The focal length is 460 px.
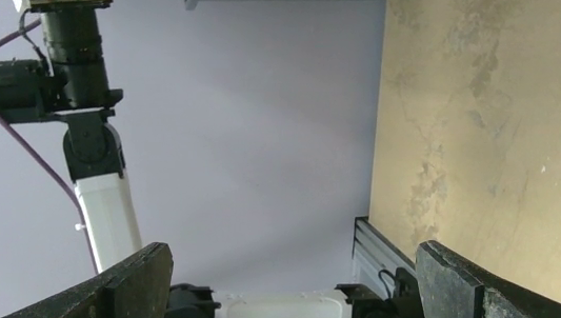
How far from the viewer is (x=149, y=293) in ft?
0.41

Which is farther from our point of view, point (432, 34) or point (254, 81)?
point (254, 81)

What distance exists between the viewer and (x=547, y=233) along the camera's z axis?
0.47m

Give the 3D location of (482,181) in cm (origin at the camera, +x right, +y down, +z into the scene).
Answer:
(26.1, 2.9, 57.6)

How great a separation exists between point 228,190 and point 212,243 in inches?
4.58

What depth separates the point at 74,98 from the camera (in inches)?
20.27

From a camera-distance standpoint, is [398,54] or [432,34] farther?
[398,54]

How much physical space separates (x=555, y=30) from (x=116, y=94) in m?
0.49

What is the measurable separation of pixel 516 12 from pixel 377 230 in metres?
0.48

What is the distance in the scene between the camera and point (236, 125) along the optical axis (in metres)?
0.84

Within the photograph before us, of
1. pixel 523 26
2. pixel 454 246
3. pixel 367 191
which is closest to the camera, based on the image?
pixel 523 26

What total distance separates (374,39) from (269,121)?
0.24 m

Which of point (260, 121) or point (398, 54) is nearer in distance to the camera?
point (398, 54)

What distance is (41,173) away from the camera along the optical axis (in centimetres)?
78.7

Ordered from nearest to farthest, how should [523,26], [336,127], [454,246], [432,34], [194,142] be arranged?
[523,26], [454,246], [432,34], [194,142], [336,127]

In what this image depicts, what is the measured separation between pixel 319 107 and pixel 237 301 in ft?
1.35

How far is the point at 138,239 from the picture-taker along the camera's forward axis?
55.9 centimetres

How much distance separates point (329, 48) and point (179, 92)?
0.28 m

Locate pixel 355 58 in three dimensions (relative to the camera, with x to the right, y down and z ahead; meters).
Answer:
(0.139, -0.184, 0.856)

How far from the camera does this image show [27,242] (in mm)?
810

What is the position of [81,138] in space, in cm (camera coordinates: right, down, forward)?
(-22.1, -2.2, 51.5)

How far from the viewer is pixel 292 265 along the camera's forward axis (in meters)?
0.95

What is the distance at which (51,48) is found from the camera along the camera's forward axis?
50.1 cm
